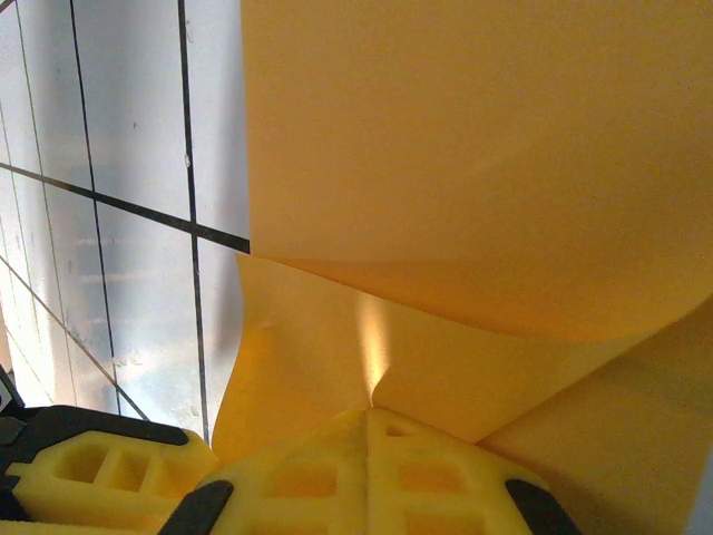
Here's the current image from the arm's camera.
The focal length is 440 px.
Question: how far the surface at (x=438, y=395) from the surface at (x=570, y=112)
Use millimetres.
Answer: The distance is about 50 millimetres.

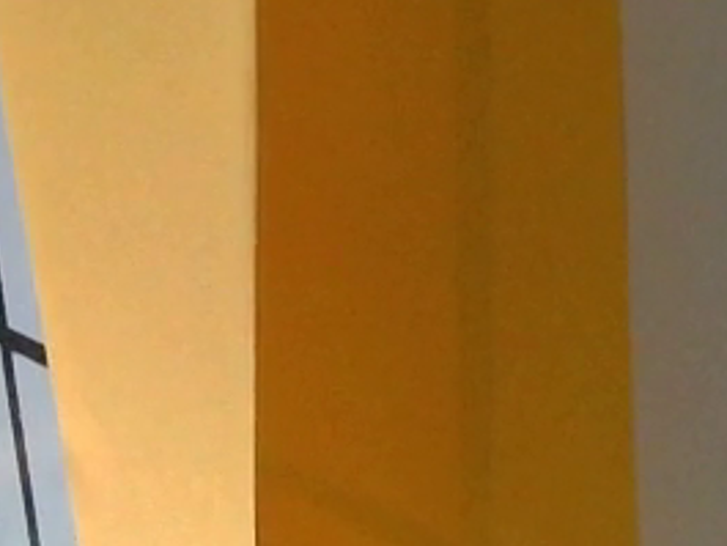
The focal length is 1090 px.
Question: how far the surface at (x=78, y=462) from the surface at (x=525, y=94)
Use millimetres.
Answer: The distance is about 103 millimetres.

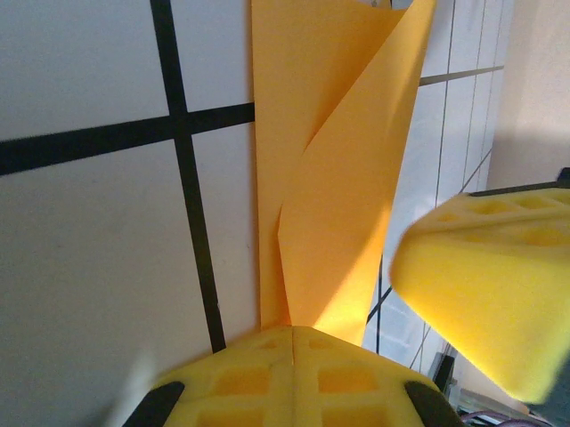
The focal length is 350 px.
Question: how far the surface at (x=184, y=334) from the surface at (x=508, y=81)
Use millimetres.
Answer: The distance is about 543 millimetres.

